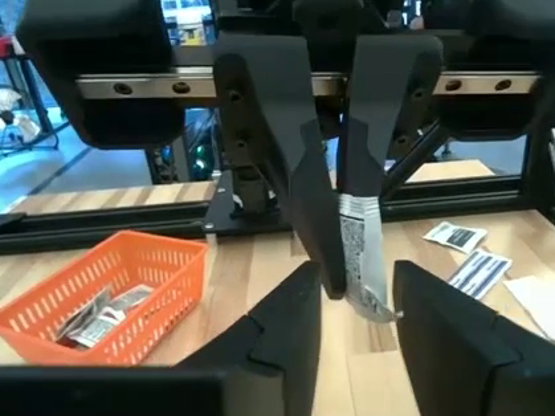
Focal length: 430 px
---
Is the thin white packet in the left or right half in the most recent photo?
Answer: Right
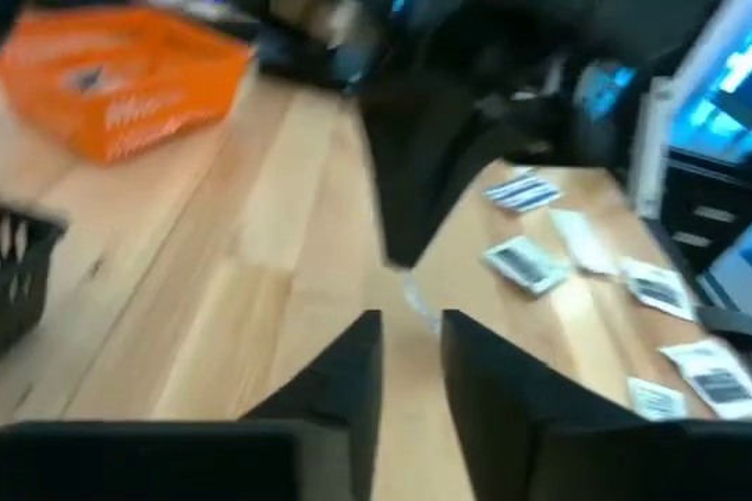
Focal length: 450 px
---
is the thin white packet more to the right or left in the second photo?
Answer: Right
